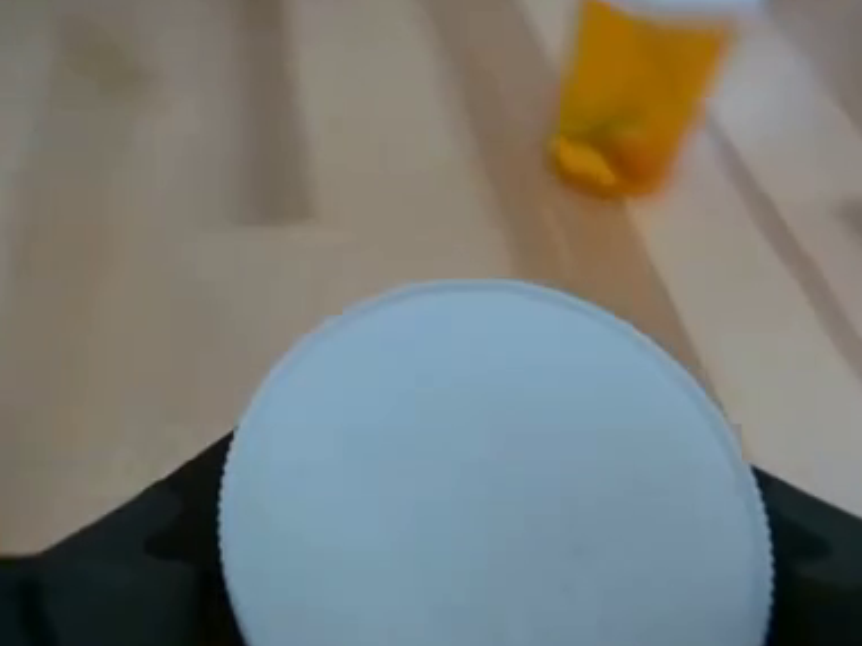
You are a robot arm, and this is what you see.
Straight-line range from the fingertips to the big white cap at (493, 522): 5.1 cm.
